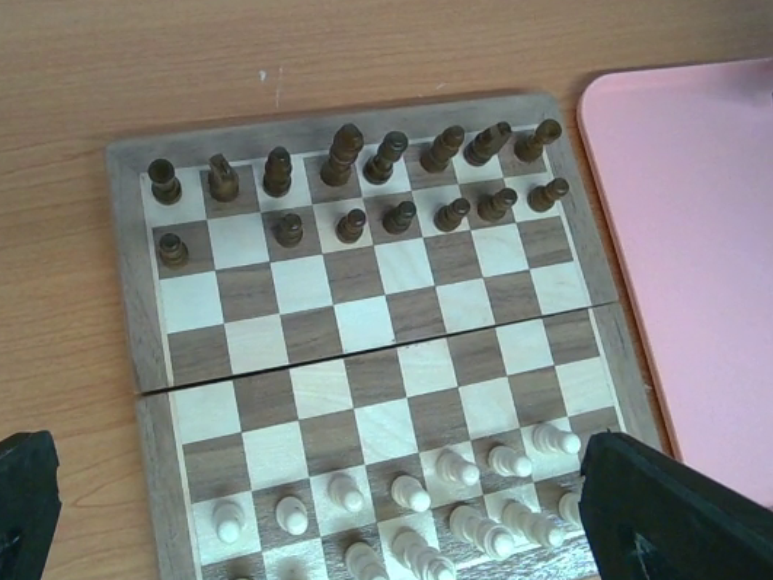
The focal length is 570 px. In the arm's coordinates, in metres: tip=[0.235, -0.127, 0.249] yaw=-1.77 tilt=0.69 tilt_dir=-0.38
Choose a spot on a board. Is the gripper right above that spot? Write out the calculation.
Board: pixel (303, 363)
Going straight down, the gripper lands at: (260, 427)
Offset right in the picture ≈ 0.023 m
Offset up in the picture ≈ 0.034 m
Picture right, in the arm's axes = (cos(yaw), sin(yaw)) = (cos(-1.77), sin(-1.77)) = (-0.198, -0.980)
Picture up, in the arm's axes = (-sin(yaw), cos(yaw)) = (0.980, -0.198)
Move = offset right · picture right + offset up · picture up = 0.023 · (-0.198, -0.980) + 0.034 · (0.980, -0.198) = (0.029, -0.029) m
Goal = tip + move = (0.235, -0.127) + (0.029, -0.029) = (0.264, -0.156) m
Distance to move = √(0.029² + (-0.029)²) = 0.041 m
Lined up (within 0.02 m)? 0.041 ≥ 0.02, so no
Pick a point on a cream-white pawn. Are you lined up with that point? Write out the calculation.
Cream-white pawn: pixel (472, 529)
Going straight down, the gripper lands at: (260, 427)
Offset right in the picture ≈ 0.106 m
Offset up in the picture ≈ -0.048 m
Picture right, in the arm's axes = (cos(yaw), sin(yaw)) = (cos(-1.77), sin(-1.77)) = (-0.198, -0.980)
Picture up, in the arm's axes = (-sin(yaw), cos(yaw)) = (0.980, -0.198)
Move = offset right · picture right + offset up · picture up = 0.106 · (-0.198, -0.980) + (-0.048) · (0.980, -0.198) = (-0.068, -0.094) m
Goal = tip + move = (0.235, -0.127) + (-0.068, -0.094) = (0.167, -0.221) m
Distance to move = √((-0.068)² + (-0.094)²) = 0.116 m
Lined up (within 0.02 m)? 0.116 ≥ 0.02, so no
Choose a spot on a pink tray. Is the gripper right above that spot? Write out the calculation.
Pink tray: pixel (686, 140)
Going straight down, the gripper lands at: (260, 427)
Offset right in the picture ≈ 0.303 m
Offset up in the picture ≈ 0.197 m
Picture right, in the arm's axes = (cos(yaw), sin(yaw)) = (cos(-1.77), sin(-1.77)) = (-0.198, -0.980)
Picture up, in the arm's axes = (-sin(yaw), cos(yaw)) = (0.980, -0.198)
Move = offset right · picture right + offset up · picture up = 0.303 · (-0.198, -0.980) + 0.197 · (0.980, -0.198) = (0.133, -0.336) m
Goal = tip + move = (0.235, -0.127) + (0.133, -0.336) = (0.368, -0.463) m
Distance to move = √(0.133² + (-0.336)²) = 0.361 m
Lined up (within 0.02 m)? 0.361 ≥ 0.02, so no
